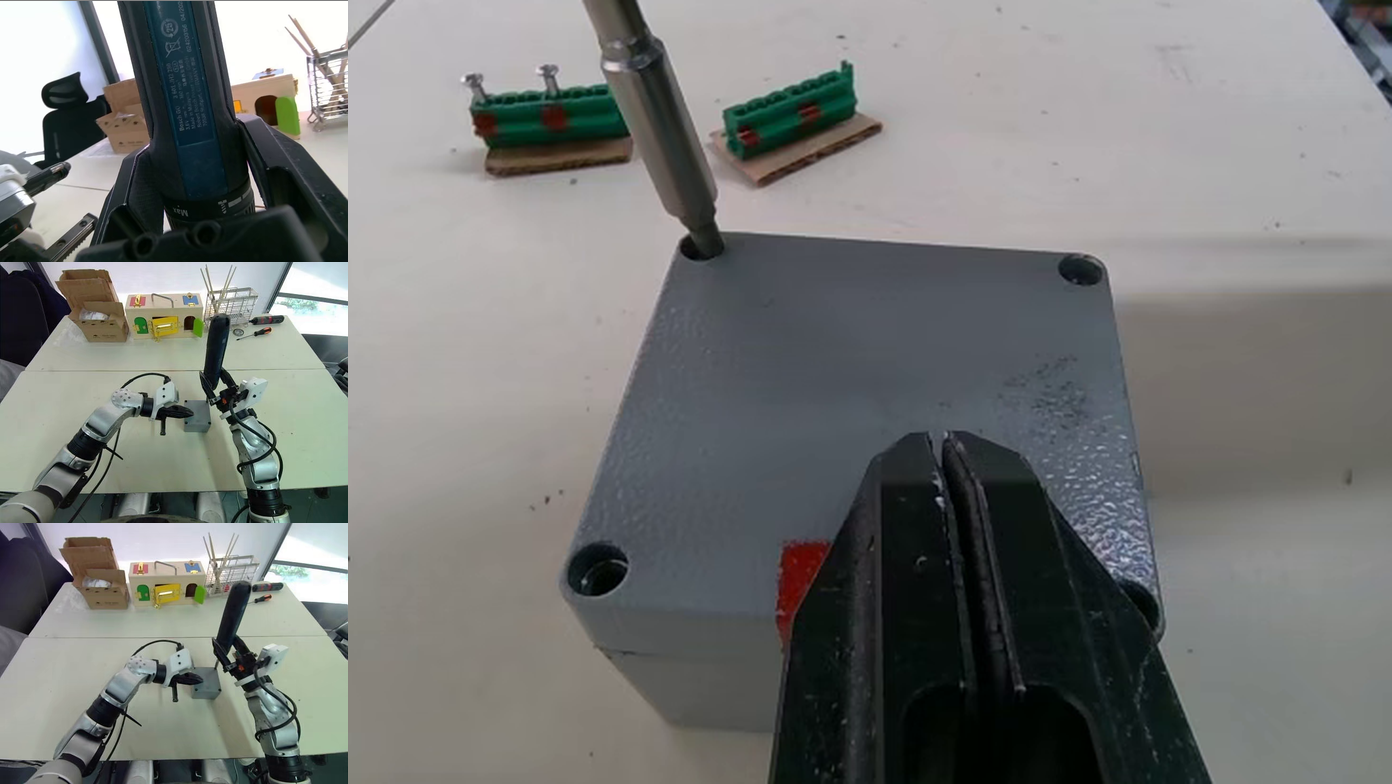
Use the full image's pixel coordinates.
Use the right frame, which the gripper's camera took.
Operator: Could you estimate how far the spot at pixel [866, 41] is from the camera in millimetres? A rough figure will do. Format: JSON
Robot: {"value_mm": 292}
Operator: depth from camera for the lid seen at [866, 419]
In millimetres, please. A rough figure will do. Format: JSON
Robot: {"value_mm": 112}
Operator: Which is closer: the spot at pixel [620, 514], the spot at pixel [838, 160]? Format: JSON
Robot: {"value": "spot at pixel [620, 514]"}
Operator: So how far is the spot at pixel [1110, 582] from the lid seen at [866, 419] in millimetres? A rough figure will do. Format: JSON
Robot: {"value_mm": 50}
